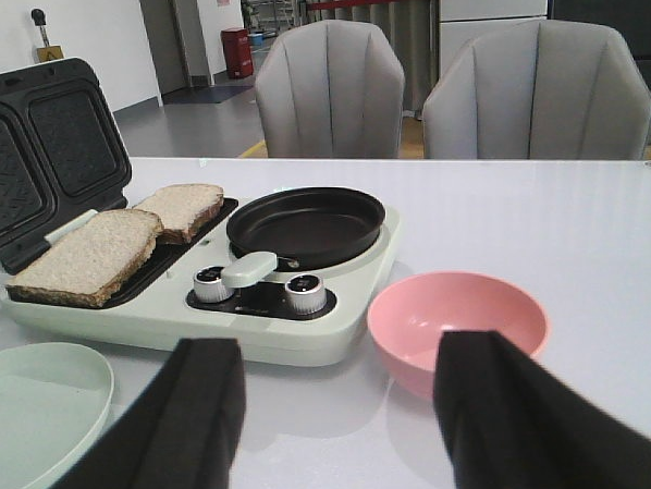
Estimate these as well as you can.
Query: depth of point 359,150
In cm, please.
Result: 187.8 centimeters.
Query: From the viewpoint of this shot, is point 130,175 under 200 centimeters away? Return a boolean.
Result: True
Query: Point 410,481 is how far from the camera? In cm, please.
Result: 35.8 centimeters.
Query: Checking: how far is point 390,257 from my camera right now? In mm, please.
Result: 524 millimeters.
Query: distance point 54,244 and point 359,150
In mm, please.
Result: 1398 millimeters.
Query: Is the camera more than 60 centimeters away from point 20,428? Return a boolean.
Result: False
